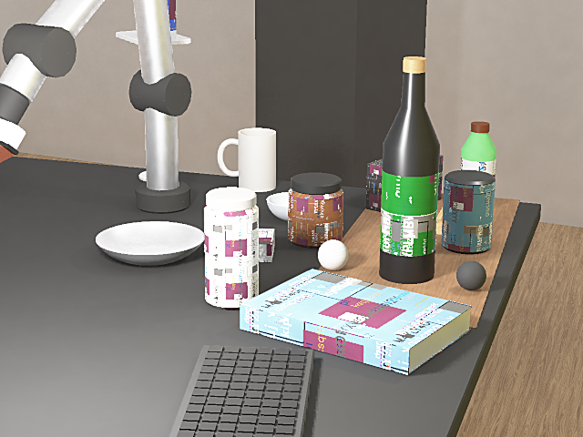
What's the straight distance from the book near [357, 320] over to pixel [227, 148] (m)? Number only.

3.61

what is distance between the mug near [253, 158] and pixel [526, 190]
In m, please. Number only.

2.61

Tell me how far into the scene the book near [357, 320] sits, measured from the camera. In m, please. Number only.

1.39

Tell me if pixel [250, 84] is farther away than the mug near [253, 158].

yes

